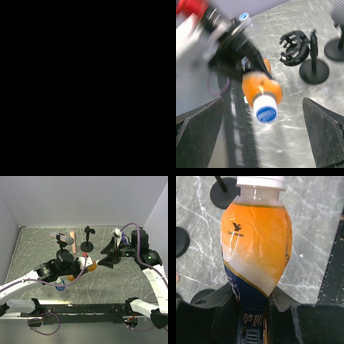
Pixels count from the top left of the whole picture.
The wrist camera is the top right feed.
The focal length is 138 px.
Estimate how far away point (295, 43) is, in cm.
43.1
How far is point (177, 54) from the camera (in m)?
0.123
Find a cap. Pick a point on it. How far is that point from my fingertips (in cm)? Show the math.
Where the fingertips would meet: at (263, 100), depth: about 14.9 cm
Cap: at (266, 110), depth: about 16.4 cm
Ahead = object depth - fingertip depth = 16.4 - 14.9 = 1.5 cm
Right of the fingertips: about 0.3 cm
Down from the fingertips: about 1.3 cm
Total distance = sqrt(ahead^2 + right^2 + down^2) = sqrt(1.5^2 + 0.3^2 + 1.3^2) = 2.0 cm
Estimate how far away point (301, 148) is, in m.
0.430
